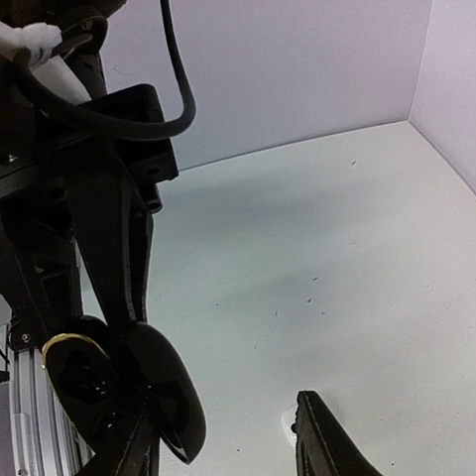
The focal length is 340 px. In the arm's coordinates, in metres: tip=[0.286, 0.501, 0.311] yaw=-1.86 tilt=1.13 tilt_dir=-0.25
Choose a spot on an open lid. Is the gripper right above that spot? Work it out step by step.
Open lid: at (168, 392)
Going straight down, the gripper lands at: (252, 453)
Gap right in the picture ≈ -0.016 m
Gap up in the picture ≈ 0.006 m
Picture right, in the arm's axes = (cos(yaw), sin(yaw)) = (cos(-1.86), sin(-1.86)) = (-0.285, -0.958)
Picture up, in the arm's axes = (-sin(yaw), cos(yaw)) = (0.958, -0.285)
Move = gap right · picture right + gap up · picture up = -0.016 · (-0.285, -0.958) + 0.006 · (0.958, -0.285) = (0.010, 0.014) m
Goal = tip + move = (0.286, 0.501) + (0.010, 0.014) = (0.296, 0.515) m
Length of the move = √(0.010² + 0.014²) = 0.017 m
Lined up (within 0.02 m)? 0.017 < 0.02, so yes
